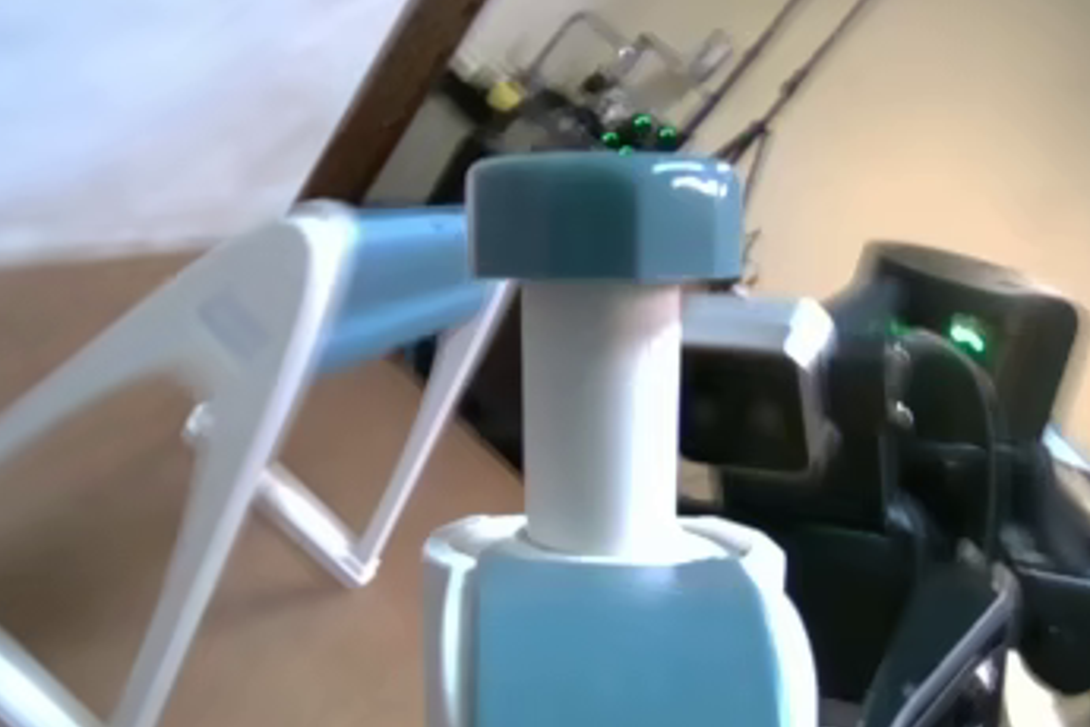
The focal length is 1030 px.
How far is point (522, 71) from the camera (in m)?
2.91
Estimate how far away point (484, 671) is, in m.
0.07
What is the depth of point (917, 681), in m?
0.23
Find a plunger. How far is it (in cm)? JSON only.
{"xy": [598, 213], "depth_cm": 6.8}
